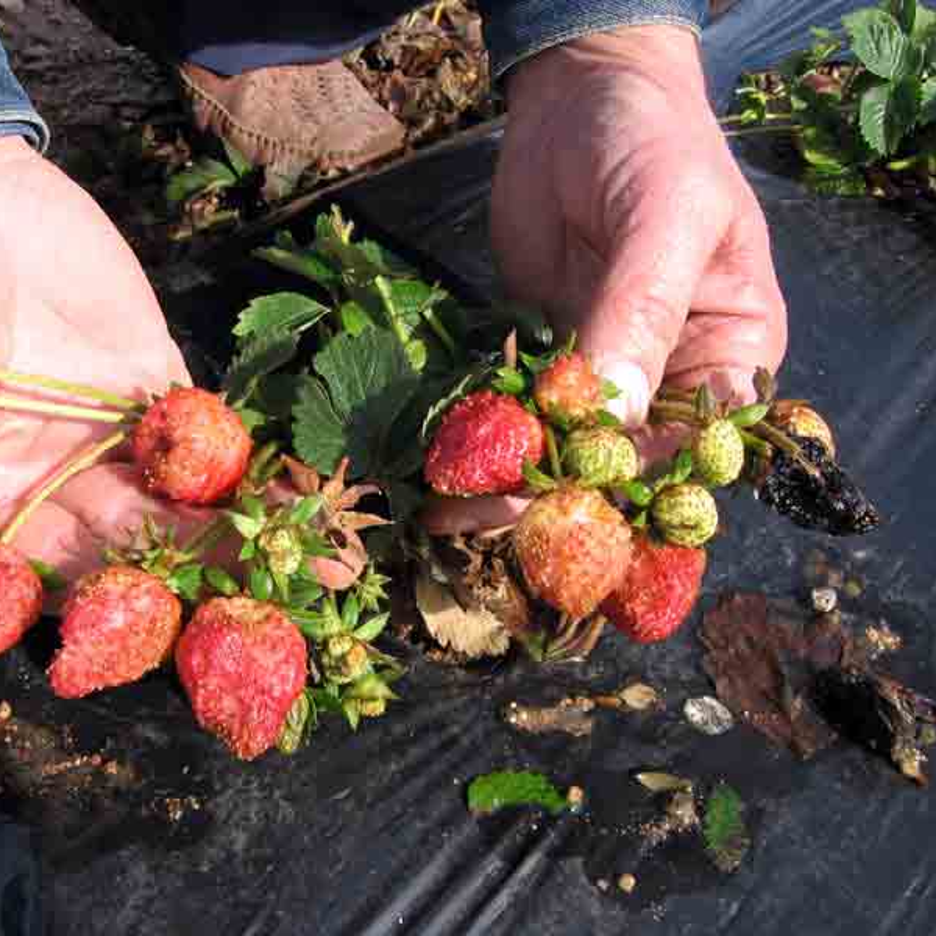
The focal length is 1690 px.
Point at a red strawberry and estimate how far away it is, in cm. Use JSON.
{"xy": [242, 671], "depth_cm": 36.3}
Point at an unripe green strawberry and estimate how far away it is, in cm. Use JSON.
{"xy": [601, 457], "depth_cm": 35.7}
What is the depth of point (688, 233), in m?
0.41
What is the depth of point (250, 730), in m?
0.37
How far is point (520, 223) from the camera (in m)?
0.49
